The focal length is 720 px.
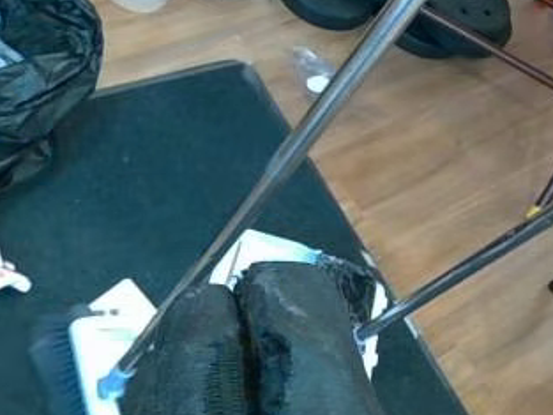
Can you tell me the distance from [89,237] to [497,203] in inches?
27.19

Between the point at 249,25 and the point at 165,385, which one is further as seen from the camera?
the point at 249,25

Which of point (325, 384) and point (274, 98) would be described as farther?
point (274, 98)

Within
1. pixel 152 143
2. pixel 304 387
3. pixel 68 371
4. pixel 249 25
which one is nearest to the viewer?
pixel 304 387

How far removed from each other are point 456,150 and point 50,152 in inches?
27.56

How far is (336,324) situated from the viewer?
0.080 meters

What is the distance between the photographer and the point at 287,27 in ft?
4.133

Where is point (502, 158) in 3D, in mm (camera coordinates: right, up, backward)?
(394, 88, -1288)

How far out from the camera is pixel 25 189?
909 mm

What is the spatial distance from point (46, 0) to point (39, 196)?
0.251 meters

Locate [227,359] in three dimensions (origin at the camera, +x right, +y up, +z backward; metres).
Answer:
(-0.005, -0.016, -0.076)

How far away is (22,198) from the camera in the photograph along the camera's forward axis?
90.0 cm

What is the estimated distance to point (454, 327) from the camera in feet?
3.575

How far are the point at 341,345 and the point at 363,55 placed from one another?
1.107ft

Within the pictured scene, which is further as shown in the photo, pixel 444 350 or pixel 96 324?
pixel 444 350

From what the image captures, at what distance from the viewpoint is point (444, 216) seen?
1178 mm

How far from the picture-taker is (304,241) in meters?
1.030

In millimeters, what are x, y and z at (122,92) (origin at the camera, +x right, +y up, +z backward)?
(-229, 173, -1049)

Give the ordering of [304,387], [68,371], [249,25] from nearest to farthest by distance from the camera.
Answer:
[304,387] → [68,371] → [249,25]

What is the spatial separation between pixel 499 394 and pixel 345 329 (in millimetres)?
1054

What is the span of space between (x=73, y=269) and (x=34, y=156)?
153 millimetres

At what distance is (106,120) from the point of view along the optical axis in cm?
101.2

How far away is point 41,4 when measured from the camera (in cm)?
85.2
